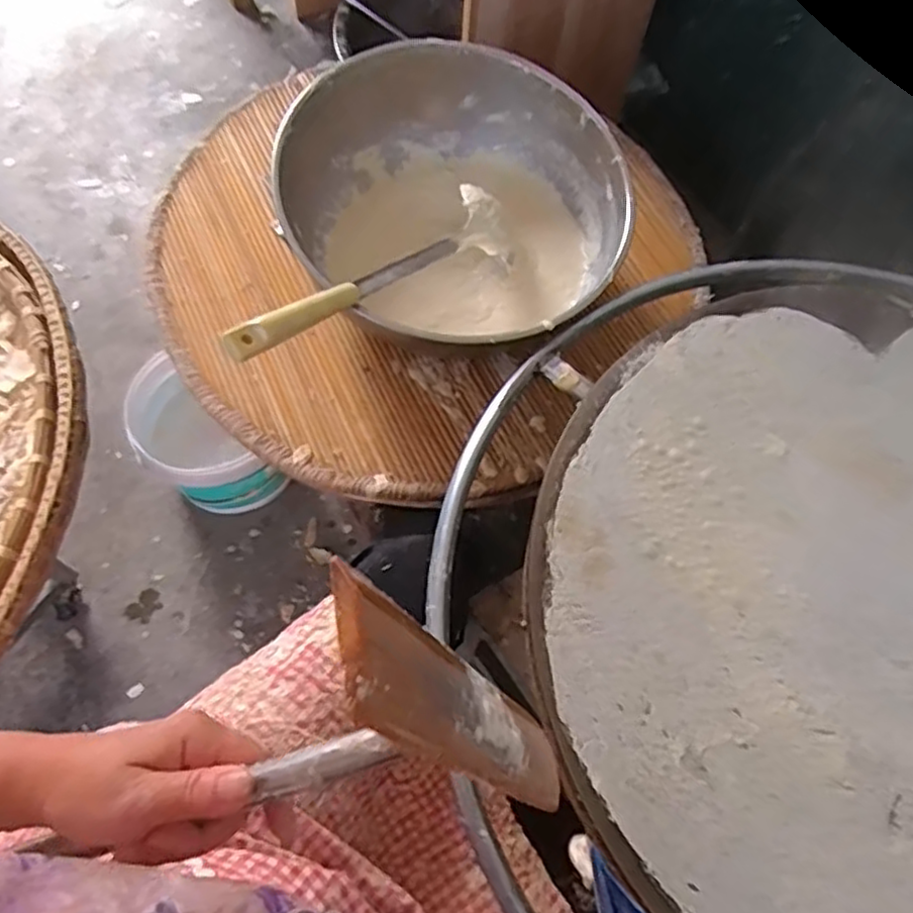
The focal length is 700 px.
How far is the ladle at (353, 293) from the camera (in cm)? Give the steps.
Edges: (220, 338), (498, 240)
True size ≈ 27.3 cm
Apparent size = sqrt((498 - 220)^2 + (338 - 240)^2) = 295 px
Distance = focal length * true size / apparent size = 700 * 27.3 / 295 = 64.8 cm
